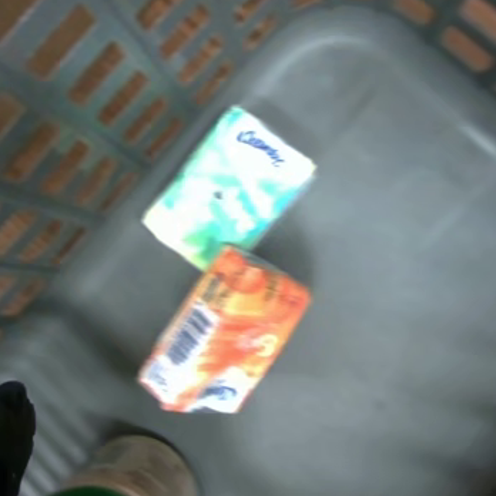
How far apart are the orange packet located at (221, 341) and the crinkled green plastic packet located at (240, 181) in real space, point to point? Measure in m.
0.075 m
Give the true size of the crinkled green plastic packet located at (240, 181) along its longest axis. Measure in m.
0.072 m
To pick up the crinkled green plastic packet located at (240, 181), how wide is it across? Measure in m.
0.051 m
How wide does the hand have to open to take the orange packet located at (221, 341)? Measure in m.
0.077 m
